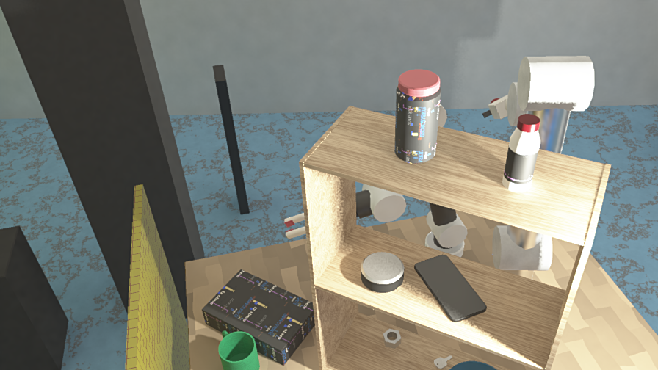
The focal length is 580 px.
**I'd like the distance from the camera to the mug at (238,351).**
~4.6 ft

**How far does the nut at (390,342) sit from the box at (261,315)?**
~1.0 ft

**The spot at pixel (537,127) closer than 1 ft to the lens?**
No

